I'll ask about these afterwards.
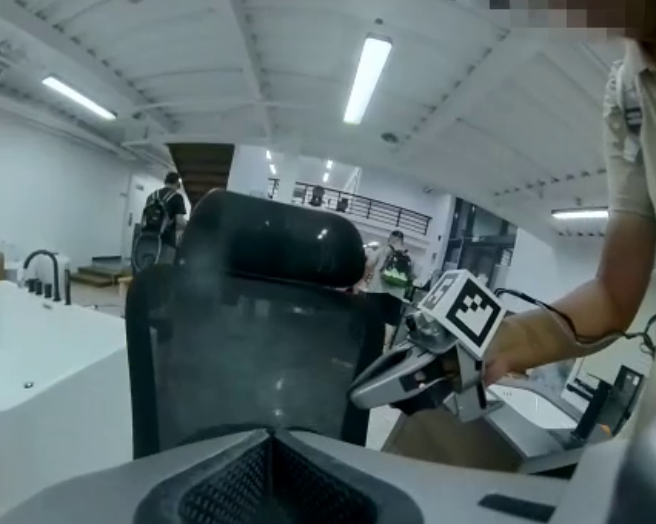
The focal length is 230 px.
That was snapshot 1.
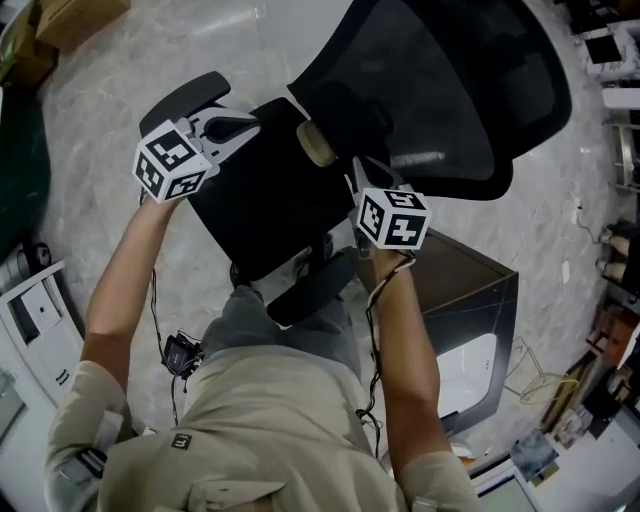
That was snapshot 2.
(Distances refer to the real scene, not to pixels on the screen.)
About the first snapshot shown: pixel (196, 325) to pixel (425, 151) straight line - 4.0 m
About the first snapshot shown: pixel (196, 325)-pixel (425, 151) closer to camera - pixel (196, 325)
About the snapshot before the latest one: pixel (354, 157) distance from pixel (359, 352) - 3.8 m
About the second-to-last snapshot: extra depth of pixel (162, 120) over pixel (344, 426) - 2.5 m
